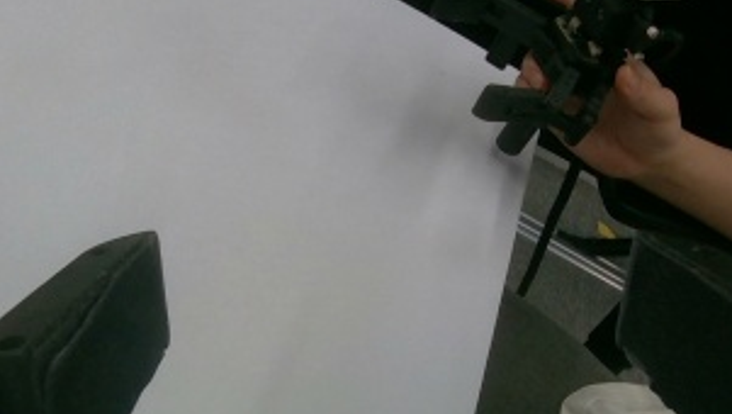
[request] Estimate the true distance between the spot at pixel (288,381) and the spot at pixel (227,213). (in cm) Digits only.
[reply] 11.1
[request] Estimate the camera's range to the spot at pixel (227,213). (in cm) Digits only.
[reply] 32.5
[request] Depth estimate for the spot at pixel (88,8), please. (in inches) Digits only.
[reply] 15.0
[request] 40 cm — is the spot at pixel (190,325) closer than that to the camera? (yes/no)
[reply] Yes
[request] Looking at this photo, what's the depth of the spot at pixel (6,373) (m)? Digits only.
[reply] 0.057
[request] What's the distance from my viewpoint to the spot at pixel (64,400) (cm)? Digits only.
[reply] 6.2
